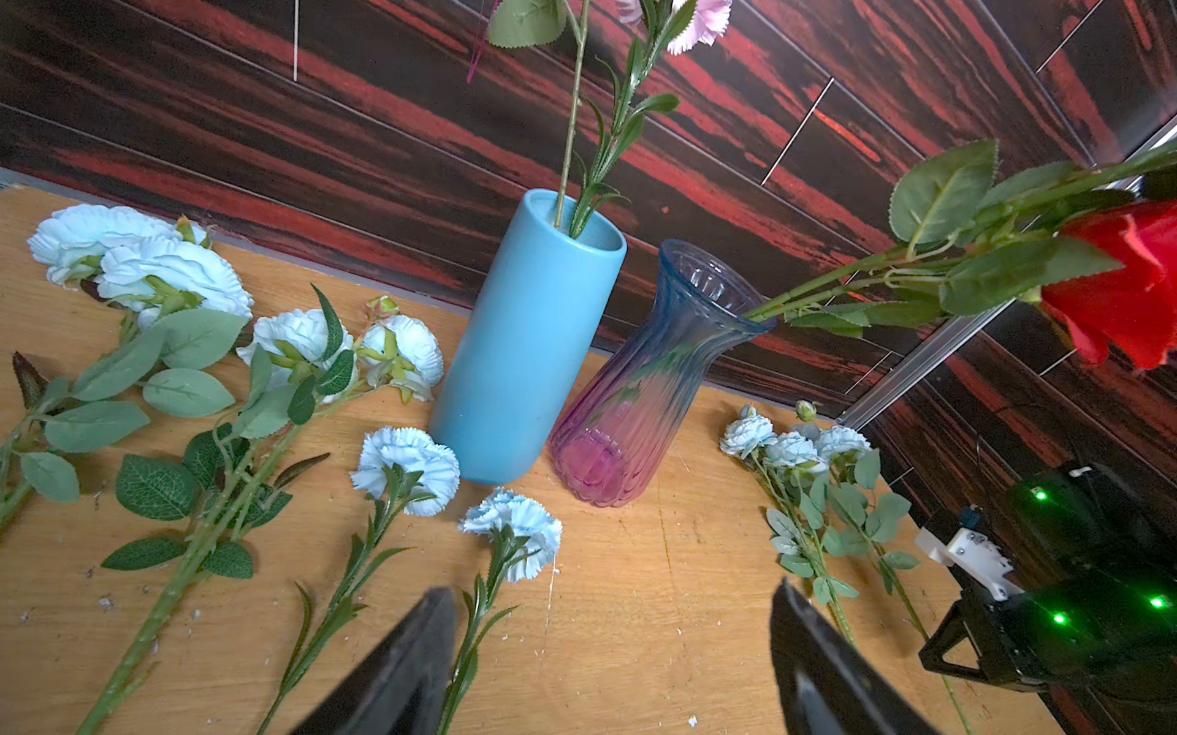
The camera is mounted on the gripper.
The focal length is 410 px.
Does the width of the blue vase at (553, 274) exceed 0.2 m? no
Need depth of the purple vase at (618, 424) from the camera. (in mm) 339 mm or so.
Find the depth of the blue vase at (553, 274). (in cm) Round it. Maybe 24 cm.
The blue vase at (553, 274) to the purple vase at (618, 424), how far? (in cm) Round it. Approximately 14 cm.
